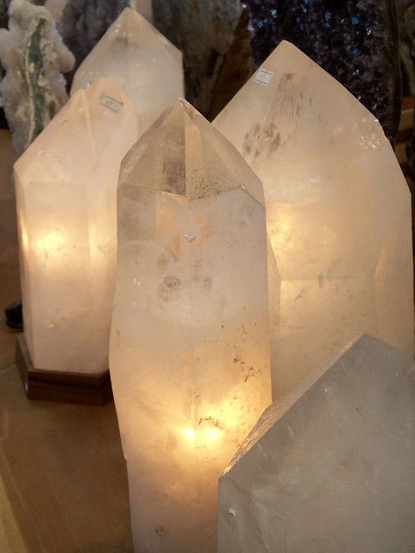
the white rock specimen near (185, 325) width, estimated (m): 0.13
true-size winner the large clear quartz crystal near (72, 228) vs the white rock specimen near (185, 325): white rock specimen
